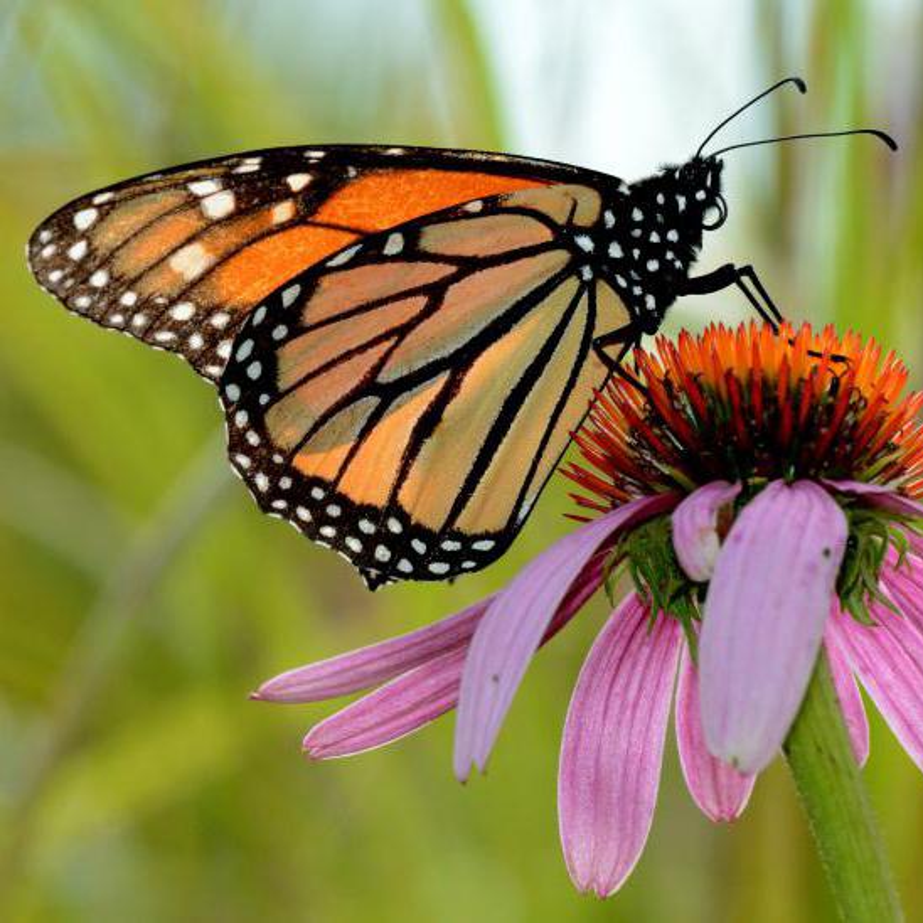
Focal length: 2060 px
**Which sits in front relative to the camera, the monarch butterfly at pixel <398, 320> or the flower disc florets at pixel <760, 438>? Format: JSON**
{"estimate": "flower disc florets"}

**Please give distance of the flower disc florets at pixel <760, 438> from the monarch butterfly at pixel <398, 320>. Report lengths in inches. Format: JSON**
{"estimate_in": 2.2}

